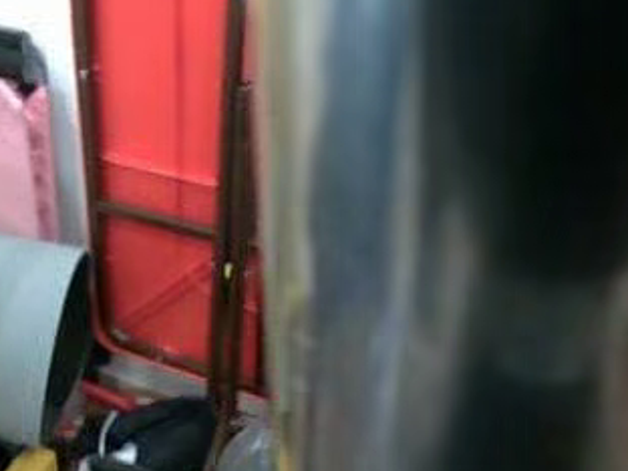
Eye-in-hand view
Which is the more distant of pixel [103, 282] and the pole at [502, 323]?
pixel [103, 282]
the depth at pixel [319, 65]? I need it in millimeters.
67 mm
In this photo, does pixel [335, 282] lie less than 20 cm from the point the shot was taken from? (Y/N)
Y
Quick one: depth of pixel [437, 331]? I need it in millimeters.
67 mm
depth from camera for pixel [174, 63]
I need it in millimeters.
918 mm
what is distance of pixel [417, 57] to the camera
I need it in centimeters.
6.2 cm
